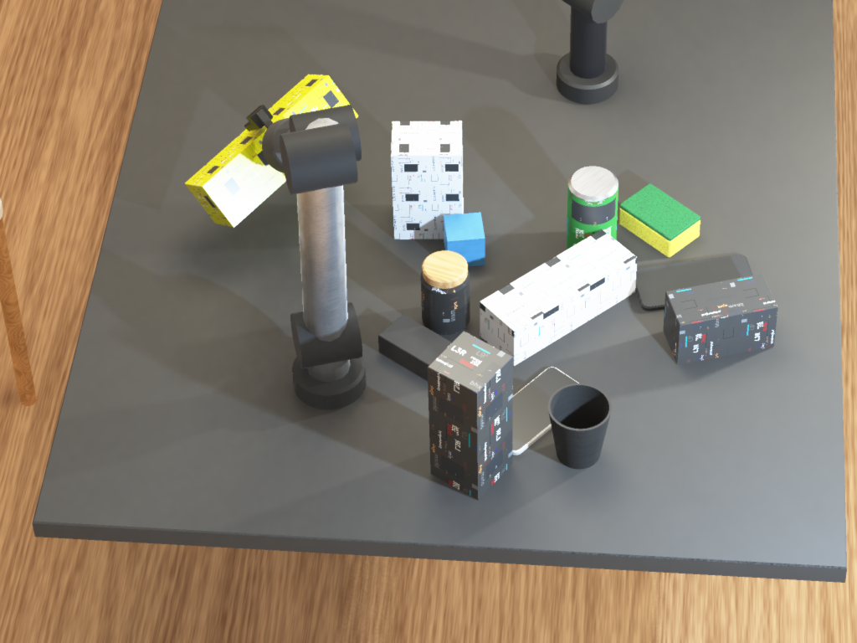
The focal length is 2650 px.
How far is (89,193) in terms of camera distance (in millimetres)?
4821

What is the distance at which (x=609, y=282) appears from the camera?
3.447 meters

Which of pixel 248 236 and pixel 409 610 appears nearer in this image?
pixel 248 236

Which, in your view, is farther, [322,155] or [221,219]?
[221,219]

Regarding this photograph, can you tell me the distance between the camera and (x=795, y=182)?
143.40 inches

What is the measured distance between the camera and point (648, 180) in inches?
143.73

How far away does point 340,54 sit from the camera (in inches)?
151.52

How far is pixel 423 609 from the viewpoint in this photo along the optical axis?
4.148 meters

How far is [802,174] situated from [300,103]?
704 millimetres

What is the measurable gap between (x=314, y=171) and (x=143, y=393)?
0.501 meters

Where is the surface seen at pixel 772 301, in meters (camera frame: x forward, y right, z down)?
(3.381, 0.439, -0.025)

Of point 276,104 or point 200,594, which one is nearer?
point 276,104

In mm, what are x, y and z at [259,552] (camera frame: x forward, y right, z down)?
(4233, -269, 369)

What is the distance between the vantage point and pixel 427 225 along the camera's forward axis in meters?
3.560

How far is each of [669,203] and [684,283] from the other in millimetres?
128

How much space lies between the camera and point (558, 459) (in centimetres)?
330.2

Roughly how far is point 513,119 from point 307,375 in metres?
0.587
